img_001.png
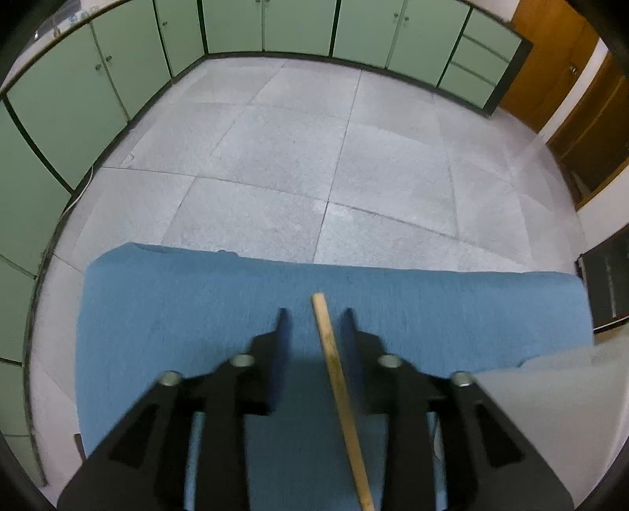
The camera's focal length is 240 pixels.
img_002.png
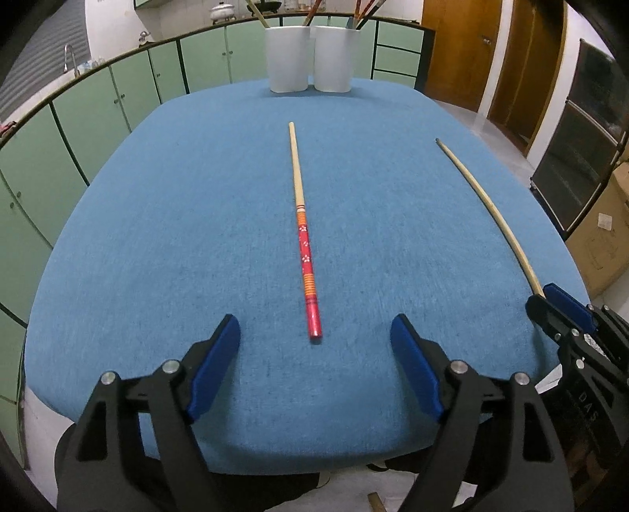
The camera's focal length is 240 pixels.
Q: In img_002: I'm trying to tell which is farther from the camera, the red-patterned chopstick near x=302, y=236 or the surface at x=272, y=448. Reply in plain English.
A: The more distant is the red-patterned chopstick near x=302, y=236.
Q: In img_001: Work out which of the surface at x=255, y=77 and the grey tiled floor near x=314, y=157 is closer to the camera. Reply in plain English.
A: I'd say the grey tiled floor near x=314, y=157.
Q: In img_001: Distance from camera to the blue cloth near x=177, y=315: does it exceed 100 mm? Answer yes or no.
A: Yes
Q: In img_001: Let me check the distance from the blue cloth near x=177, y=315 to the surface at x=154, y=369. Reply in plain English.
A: Straight line: 41 mm.
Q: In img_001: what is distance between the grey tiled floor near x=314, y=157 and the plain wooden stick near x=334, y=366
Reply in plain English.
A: Just about 875 mm.
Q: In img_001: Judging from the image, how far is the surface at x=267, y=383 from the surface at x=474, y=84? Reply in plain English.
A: Around 1892 mm, point to point.
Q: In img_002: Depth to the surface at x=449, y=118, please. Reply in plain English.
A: Approximately 313 mm.
